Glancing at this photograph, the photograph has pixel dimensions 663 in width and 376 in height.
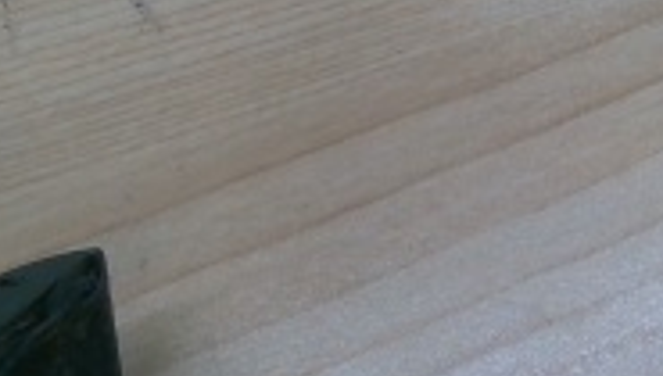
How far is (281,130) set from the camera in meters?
0.117

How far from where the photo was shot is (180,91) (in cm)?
12.3

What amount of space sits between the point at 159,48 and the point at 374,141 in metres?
0.039

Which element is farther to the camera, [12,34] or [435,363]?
[12,34]

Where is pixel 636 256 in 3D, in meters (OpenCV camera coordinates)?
(0.041, 0.009, 0.101)

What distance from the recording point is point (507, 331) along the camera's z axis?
98mm

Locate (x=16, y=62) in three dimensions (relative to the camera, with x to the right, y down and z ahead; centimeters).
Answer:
(-4.9, -1.9, 12.9)

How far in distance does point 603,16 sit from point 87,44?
0.082 metres

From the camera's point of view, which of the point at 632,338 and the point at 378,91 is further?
the point at 378,91

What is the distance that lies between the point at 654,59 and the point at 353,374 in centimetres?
6.7

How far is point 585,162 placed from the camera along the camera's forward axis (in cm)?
10.9

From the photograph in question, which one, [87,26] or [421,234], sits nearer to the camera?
[421,234]

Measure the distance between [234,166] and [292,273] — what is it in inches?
0.76

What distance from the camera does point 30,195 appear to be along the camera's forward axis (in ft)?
0.382

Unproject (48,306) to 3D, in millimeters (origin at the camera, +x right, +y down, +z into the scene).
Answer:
(-26, 11, 76)

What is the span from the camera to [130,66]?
0.126 m

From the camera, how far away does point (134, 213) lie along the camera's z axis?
0.371 ft

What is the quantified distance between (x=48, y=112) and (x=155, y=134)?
0.017m

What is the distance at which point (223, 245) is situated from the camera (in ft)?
0.357

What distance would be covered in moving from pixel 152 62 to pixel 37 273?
2.14 inches

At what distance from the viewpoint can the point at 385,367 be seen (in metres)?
0.098
